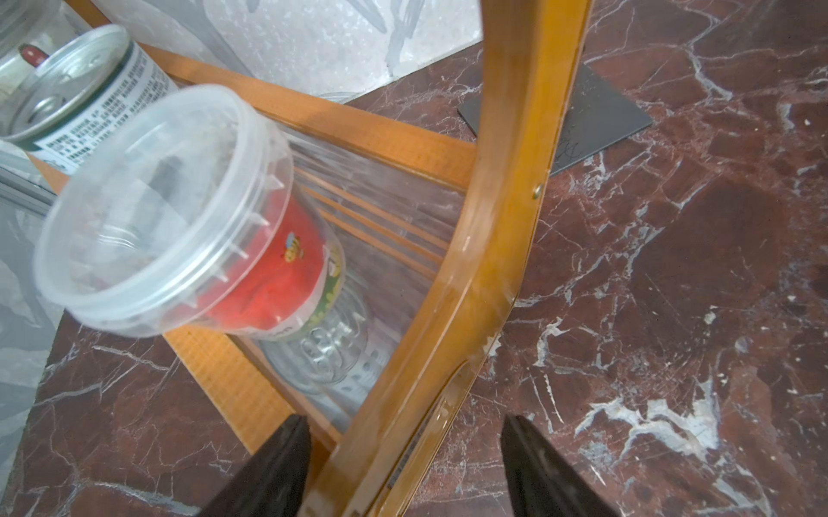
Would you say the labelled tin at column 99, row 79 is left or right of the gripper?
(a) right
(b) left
b
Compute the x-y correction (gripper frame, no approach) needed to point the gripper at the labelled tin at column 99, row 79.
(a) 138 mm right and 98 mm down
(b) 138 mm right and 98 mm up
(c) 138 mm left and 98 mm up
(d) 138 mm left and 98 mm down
c
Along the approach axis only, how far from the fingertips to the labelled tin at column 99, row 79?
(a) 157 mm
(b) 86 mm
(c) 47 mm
b
